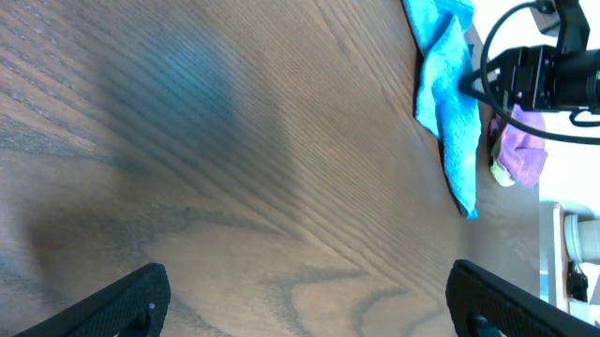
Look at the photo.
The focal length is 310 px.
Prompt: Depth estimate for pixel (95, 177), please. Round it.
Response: 15 cm

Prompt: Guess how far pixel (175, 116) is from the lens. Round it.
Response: 17 cm

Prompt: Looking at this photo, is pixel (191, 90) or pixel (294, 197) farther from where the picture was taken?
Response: pixel (294, 197)

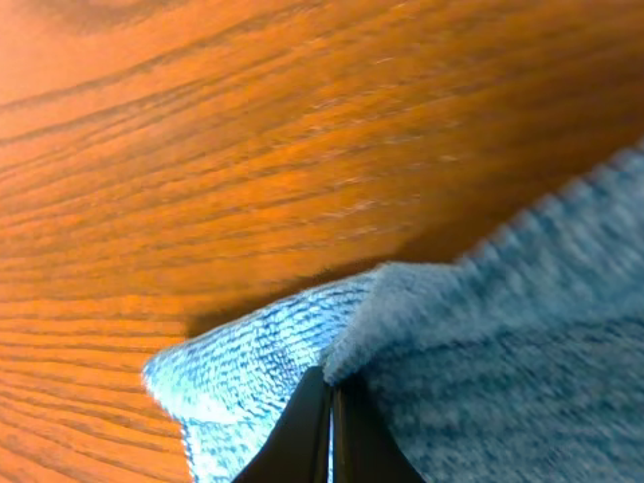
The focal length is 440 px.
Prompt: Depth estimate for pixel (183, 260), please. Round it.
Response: 13 cm

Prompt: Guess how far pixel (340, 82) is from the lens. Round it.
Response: 10 cm

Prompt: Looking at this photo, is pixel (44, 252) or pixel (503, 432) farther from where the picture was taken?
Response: pixel (44, 252)

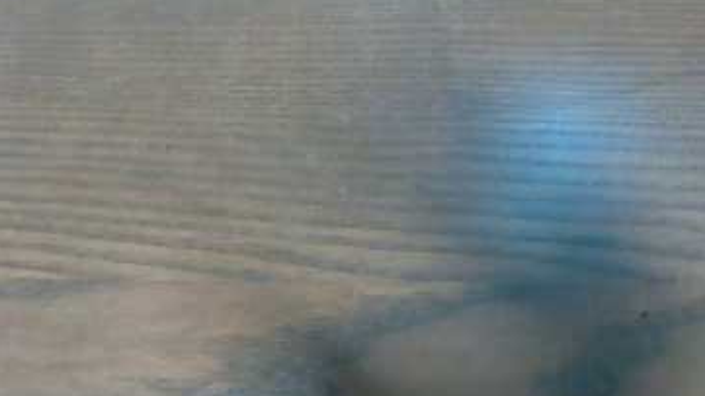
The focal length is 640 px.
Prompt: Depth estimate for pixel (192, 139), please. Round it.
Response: 25 cm

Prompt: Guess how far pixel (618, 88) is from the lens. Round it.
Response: 23 cm

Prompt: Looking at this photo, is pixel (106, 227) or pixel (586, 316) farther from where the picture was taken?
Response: pixel (106, 227)

